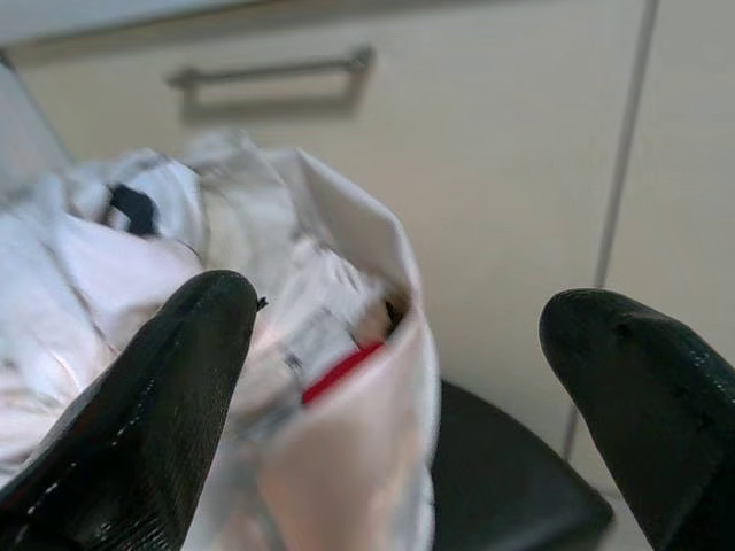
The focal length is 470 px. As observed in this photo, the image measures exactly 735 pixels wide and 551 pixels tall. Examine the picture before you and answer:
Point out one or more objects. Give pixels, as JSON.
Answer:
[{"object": "red garment", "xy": [339, 372]}]

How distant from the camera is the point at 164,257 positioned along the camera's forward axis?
331 mm

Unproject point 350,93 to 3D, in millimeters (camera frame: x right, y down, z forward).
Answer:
(-13, -150, 388)

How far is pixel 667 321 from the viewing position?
7.3cm

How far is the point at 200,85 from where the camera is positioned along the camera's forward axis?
1.419ft

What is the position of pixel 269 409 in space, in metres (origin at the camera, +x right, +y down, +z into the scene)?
(-0.064, 0.091, 0.308)

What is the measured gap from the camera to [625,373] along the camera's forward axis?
0.075 m

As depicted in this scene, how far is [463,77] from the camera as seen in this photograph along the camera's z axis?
34.9 cm

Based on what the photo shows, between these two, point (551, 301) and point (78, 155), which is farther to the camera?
point (78, 155)

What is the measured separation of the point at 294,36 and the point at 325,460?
0.318m

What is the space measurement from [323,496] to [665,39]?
0.335 meters

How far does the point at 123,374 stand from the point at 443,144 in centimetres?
36.5

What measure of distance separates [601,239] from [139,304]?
37.4 centimetres

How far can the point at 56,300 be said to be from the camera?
313mm

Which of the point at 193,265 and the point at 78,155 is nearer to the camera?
the point at 193,265

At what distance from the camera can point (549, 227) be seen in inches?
16.36

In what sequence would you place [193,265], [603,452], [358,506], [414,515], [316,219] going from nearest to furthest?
[603,452] → [358,506] → [414,515] → [193,265] → [316,219]

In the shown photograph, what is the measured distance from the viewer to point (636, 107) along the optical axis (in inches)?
12.77
